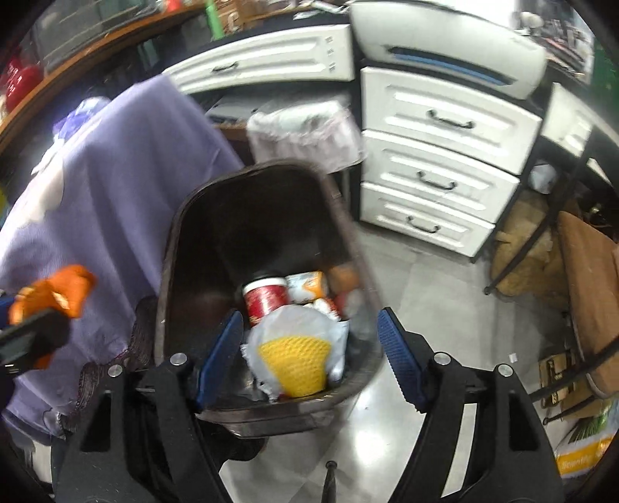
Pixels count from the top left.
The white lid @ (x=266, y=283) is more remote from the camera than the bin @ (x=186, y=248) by 122 millimeters.
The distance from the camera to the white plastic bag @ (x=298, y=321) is 327 millimeters.
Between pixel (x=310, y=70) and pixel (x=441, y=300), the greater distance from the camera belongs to pixel (x=441, y=300).
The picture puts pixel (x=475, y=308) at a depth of 644 millimeters.
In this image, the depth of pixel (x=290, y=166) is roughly 308 millimeters.
